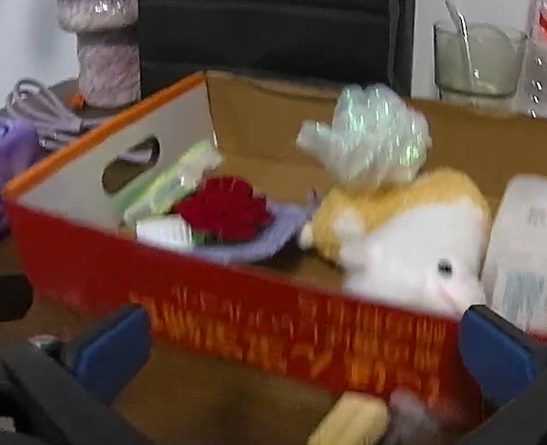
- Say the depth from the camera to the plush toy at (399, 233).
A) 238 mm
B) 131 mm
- A
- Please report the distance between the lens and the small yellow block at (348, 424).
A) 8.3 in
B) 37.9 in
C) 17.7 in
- A
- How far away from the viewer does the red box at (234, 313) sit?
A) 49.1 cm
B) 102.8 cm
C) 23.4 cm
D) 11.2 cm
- C
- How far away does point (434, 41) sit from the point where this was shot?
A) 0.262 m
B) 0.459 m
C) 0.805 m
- B
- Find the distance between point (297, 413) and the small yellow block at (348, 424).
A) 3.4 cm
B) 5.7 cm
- A
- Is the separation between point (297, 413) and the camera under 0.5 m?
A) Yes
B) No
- A
